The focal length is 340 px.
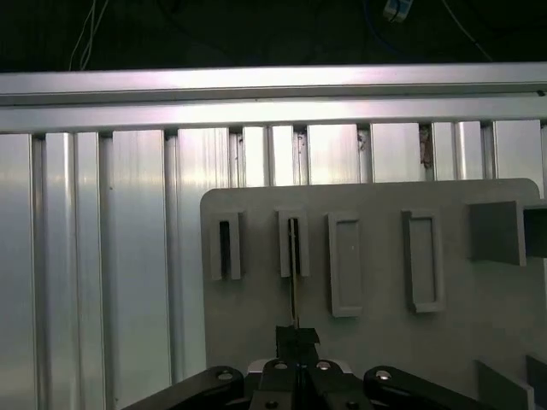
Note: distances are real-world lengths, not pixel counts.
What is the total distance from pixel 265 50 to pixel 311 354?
3.517 ft

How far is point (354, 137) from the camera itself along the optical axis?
21.1 cm

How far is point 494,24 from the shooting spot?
3.554 feet

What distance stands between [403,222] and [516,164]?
0.088m

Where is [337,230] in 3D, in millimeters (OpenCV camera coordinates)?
(37, 11, 192)

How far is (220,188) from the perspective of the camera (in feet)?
0.660

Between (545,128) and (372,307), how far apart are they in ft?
0.542

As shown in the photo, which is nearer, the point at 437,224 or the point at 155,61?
the point at 437,224

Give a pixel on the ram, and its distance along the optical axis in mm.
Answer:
(292, 282), 191 mm

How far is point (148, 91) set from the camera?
0.206 m

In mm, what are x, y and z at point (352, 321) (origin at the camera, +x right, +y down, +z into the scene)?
(47, 66, 199)

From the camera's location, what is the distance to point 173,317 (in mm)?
203

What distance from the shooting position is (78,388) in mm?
200

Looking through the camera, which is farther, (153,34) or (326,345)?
(153,34)

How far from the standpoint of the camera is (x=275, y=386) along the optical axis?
10.1 cm

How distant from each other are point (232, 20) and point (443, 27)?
2.205 feet

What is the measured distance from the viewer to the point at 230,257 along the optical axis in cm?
17.9

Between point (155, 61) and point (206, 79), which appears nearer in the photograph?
point (206, 79)
